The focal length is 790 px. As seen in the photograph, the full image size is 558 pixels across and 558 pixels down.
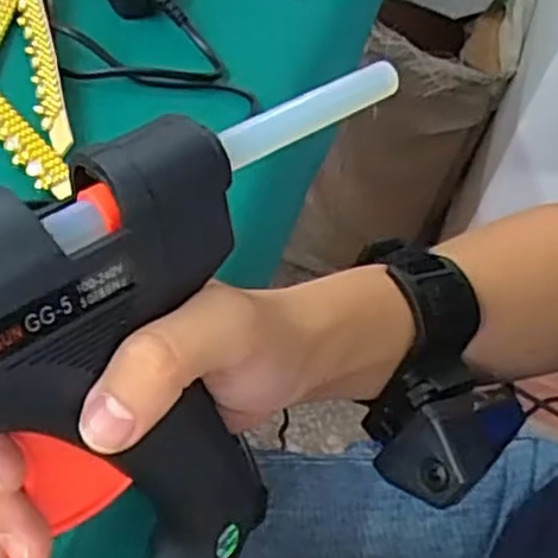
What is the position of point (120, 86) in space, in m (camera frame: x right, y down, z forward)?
(-0.085, -0.104, 0.416)

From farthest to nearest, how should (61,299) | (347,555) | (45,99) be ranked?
(347,555), (45,99), (61,299)

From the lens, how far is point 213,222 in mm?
206

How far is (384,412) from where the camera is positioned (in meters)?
0.31

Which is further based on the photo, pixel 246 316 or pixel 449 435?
pixel 449 435

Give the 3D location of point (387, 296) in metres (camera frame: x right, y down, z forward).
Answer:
(0.039, 0.006, 0.292)

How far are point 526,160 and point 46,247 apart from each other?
69.8 centimetres

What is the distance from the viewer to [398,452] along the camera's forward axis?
11.41 inches

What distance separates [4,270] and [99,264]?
0.077ft

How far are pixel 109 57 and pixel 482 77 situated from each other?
56.2 centimetres

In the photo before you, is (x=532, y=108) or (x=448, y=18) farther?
(x=448, y=18)

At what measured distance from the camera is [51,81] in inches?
15.59

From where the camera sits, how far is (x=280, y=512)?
0.45 metres

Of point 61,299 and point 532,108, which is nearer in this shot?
point 61,299

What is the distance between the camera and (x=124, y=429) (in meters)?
0.19

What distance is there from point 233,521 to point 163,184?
12.6cm

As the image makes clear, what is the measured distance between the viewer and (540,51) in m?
0.83

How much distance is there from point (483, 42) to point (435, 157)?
147mm

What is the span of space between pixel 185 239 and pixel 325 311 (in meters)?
0.08

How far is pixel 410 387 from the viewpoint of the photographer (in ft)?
0.98

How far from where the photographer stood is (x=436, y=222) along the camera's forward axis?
108.4cm

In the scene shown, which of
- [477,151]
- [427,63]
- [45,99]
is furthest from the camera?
[477,151]

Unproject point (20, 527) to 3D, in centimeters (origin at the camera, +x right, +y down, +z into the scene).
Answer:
(-6.7, 6.5, 20.1)
